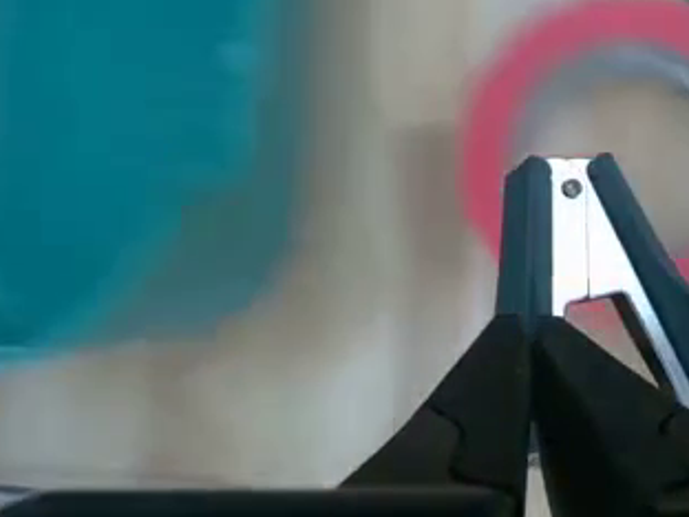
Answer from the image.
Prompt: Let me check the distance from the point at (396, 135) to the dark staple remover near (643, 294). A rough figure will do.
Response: About 179 millimeters.

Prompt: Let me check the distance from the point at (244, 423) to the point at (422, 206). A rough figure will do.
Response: About 107 millimeters.

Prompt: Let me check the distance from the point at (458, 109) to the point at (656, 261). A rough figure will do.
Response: About 173 millimeters.

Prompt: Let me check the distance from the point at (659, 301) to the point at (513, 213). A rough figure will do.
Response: About 30 millimeters.

